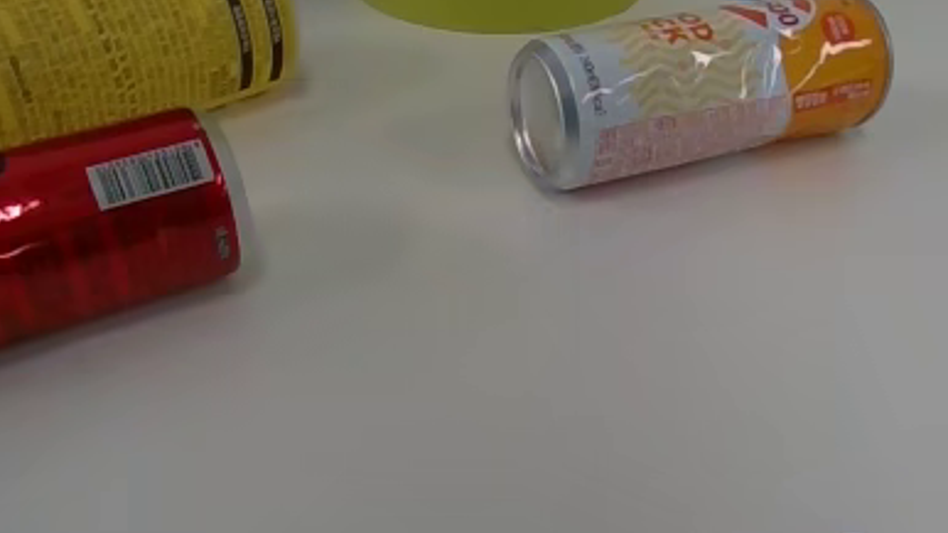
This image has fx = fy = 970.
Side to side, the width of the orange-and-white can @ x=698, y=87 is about 50 millimeters.
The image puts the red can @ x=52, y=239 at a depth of 254 millimeters.
